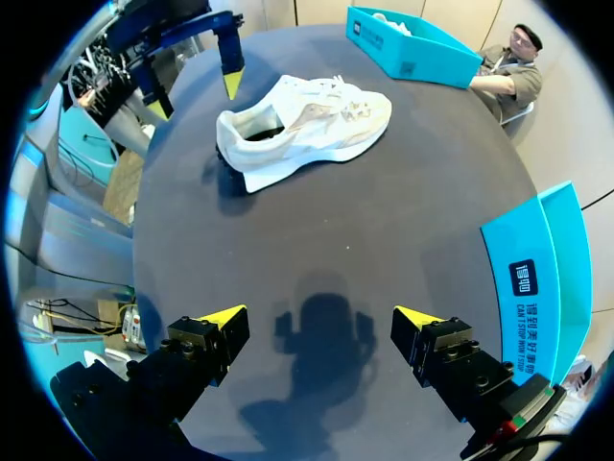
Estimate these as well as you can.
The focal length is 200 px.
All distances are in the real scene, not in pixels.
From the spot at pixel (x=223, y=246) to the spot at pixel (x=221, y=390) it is 0.230 meters.
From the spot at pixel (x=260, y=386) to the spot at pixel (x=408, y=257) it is 0.283 meters.
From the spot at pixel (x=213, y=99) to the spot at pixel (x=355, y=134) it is 0.385 meters.
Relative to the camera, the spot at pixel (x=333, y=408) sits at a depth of 0.212 meters.
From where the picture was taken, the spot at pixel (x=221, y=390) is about 0.215 meters away.
